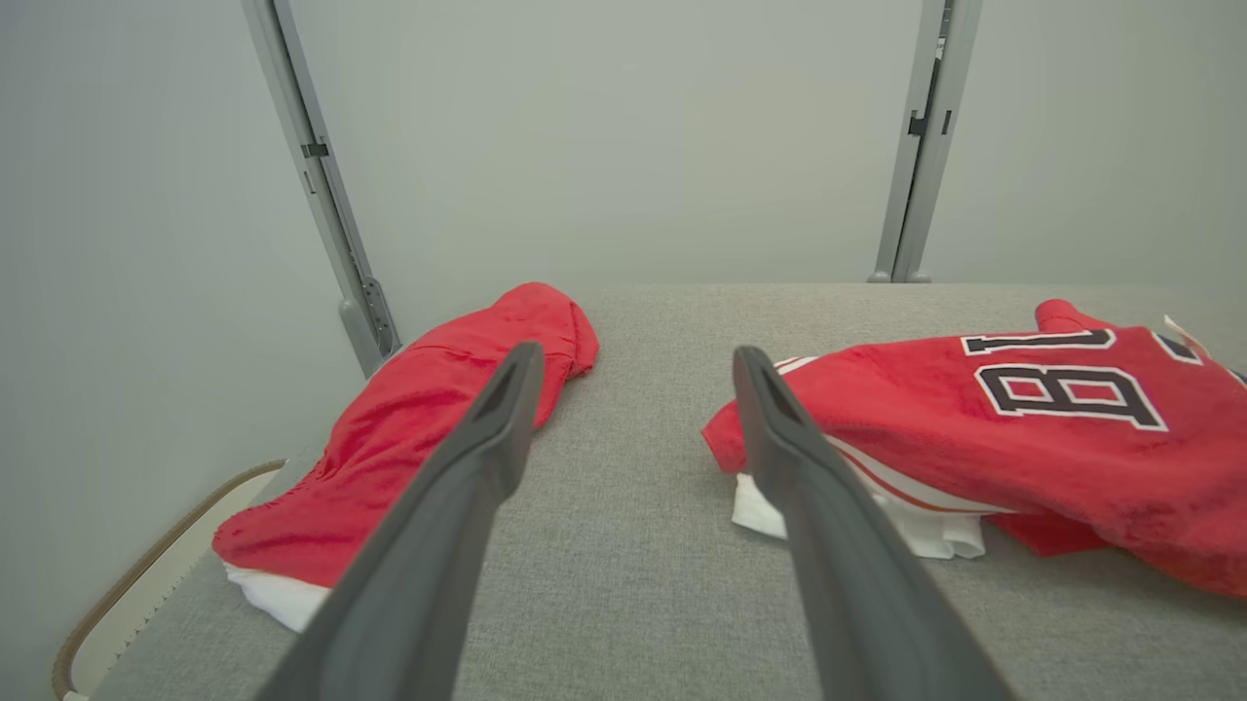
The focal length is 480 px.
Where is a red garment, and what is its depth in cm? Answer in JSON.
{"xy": [296, 536], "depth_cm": 22.8}
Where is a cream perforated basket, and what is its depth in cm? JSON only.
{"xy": [105, 631], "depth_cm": 42.8}
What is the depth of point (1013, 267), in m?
0.79
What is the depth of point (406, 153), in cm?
82.2
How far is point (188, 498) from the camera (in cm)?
54.2
